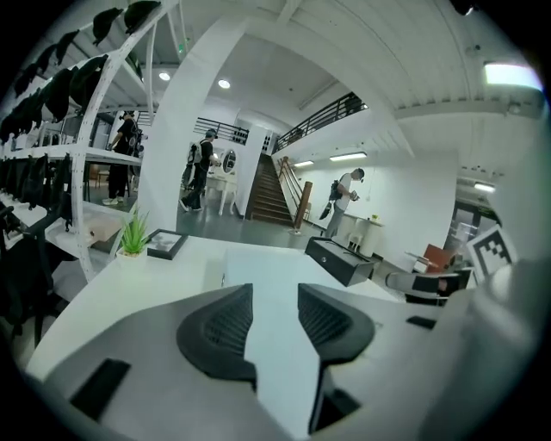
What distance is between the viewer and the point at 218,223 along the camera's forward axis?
2.26m

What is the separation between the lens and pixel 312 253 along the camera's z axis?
53.4cm

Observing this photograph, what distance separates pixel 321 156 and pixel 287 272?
517.0 cm

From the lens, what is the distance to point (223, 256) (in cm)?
38.3

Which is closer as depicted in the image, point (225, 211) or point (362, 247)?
point (362, 247)

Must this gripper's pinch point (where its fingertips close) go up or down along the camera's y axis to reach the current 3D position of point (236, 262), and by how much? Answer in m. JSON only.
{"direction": "down", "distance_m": 0.065}

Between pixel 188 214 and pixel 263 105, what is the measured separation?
6.55 m

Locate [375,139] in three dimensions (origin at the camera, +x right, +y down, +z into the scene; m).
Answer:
(2.342, -1.915, 2.284)

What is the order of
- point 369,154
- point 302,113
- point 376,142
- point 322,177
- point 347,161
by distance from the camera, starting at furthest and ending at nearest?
point 302,113 > point 322,177 > point 347,161 > point 369,154 > point 376,142

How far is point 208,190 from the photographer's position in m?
3.17

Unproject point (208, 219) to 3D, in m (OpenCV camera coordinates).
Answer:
(-1.266, -0.037, 2.324)

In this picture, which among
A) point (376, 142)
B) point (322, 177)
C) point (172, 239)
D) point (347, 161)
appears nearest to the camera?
point (172, 239)

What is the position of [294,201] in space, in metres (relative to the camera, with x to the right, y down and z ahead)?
(0.602, -0.615, 3.930)

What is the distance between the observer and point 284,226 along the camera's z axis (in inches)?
129.95

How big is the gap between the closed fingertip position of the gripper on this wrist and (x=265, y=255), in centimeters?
35.1

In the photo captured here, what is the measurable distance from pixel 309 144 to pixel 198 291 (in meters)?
4.52

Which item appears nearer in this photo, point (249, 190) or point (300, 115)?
point (249, 190)

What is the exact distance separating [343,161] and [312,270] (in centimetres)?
453.1

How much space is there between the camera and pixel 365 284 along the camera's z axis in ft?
1.31

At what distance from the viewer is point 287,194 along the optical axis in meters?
4.70

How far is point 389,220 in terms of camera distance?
2.42 metres

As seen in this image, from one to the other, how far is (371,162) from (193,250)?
166.80 inches

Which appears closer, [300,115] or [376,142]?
[376,142]

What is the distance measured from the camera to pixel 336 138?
281.6cm

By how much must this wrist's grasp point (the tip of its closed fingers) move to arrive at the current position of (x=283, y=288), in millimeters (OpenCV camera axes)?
(13, 114, 190)

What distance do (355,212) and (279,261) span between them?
362.3cm

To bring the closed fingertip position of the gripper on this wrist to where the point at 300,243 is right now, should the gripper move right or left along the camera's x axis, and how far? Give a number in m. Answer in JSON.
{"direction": "right", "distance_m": 0.485}
